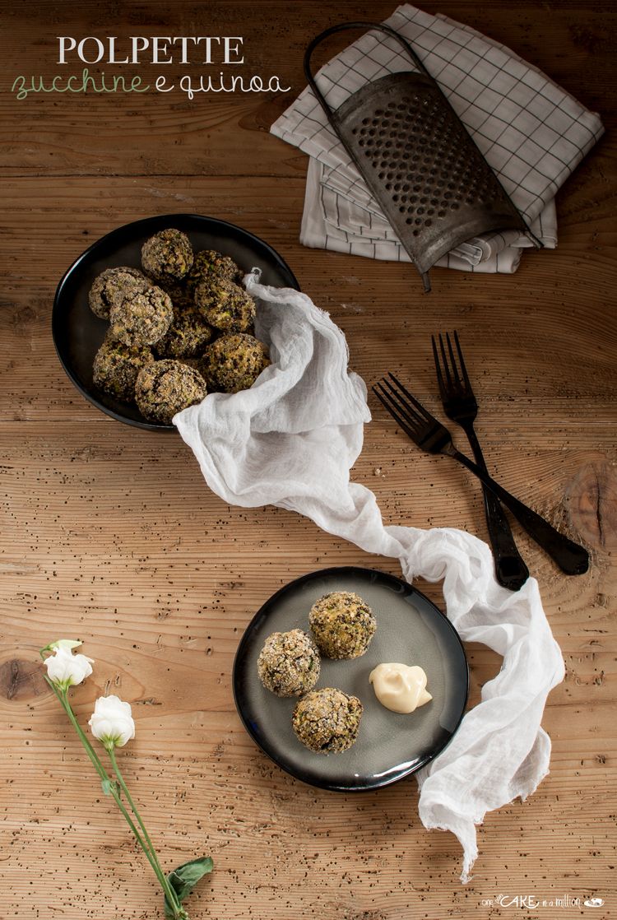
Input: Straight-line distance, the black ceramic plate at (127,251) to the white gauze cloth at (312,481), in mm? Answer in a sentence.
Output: distance from the black ceramic plate at (127,251) to the white gauze cloth at (312,481) is roughly 231 millimetres
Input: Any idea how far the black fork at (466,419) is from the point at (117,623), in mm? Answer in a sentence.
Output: The black fork at (466,419) and the point at (117,623) are 317 millimetres apart.
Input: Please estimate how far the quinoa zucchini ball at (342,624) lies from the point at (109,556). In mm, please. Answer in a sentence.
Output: The vector from the quinoa zucchini ball at (342,624) to the point at (109,556) has a length of 202 millimetres.
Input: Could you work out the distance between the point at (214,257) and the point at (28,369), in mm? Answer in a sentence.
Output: The real-world distance between the point at (214,257) and the point at (28,369) is approximately 184 millimetres.
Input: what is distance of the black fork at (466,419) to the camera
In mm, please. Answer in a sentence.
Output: The camera sees the black fork at (466,419) at a depth of 1031 millimetres.
